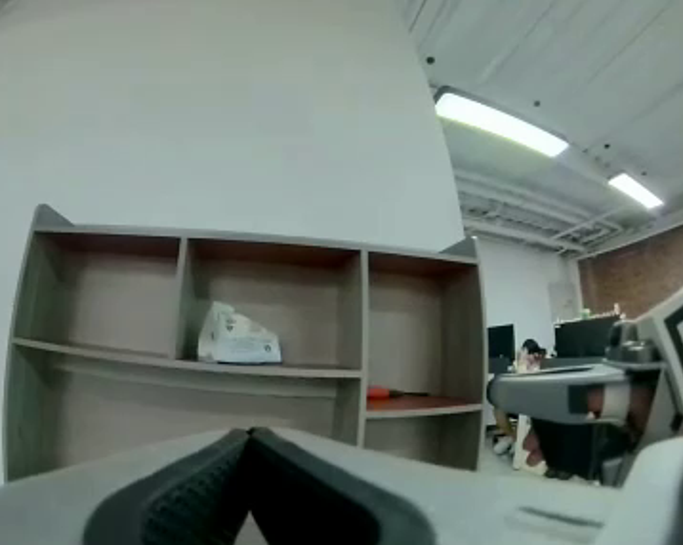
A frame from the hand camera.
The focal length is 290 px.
What's the depth to the spot at (271, 103) (cm)?
Answer: ~70.2 centimeters
distance from camera to the spot at (380, 101) (cm)?
Answer: ~82.3 centimeters
Estimate the distance that separates the spot at (380, 101) and the spot at (289, 75). Use cm.
Answer: ~27.6 centimeters
What's the camera depth reading for the spot at (289, 75) (cm)?
Answer: ~75.0 centimeters
